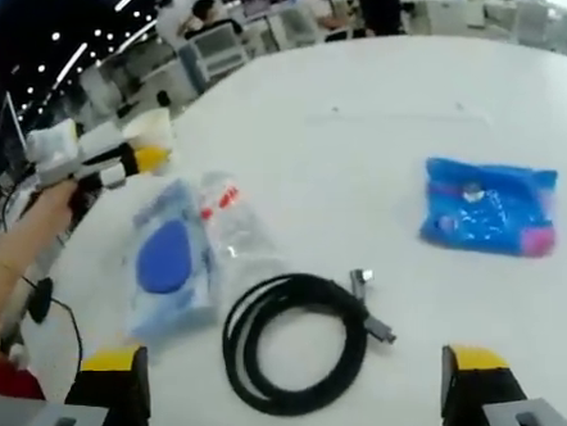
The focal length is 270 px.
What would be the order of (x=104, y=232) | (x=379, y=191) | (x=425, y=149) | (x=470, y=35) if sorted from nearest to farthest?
(x=379, y=191), (x=425, y=149), (x=104, y=232), (x=470, y=35)

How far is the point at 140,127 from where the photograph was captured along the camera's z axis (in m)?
0.326

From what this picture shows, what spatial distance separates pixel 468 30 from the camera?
1.764 metres

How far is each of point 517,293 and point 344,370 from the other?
0.467 ft

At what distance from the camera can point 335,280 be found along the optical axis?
0.210 m

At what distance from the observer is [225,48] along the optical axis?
2311 millimetres

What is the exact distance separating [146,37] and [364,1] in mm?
4386

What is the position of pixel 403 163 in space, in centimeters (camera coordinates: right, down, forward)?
(13.1, -5.6, 27.6)

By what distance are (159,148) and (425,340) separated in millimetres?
353

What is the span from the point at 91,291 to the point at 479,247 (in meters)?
0.466

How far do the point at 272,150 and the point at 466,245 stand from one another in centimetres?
28.1

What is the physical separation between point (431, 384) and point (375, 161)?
23.6 centimetres

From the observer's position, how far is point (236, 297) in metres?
0.229

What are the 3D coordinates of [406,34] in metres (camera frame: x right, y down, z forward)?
(1.176, -1.796, 2.065)

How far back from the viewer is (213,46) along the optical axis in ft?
7.497

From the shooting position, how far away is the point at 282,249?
9.86 inches

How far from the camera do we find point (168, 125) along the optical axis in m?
0.332

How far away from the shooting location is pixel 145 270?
281 mm

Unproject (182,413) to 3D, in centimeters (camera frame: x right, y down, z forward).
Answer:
(-8.3, 15.8, 16.3)

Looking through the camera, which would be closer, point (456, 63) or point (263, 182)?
point (263, 182)

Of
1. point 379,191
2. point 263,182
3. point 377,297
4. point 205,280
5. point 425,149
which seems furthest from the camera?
point 263,182

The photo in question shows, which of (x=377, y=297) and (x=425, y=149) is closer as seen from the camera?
(x=377, y=297)

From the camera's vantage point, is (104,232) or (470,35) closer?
(104,232)
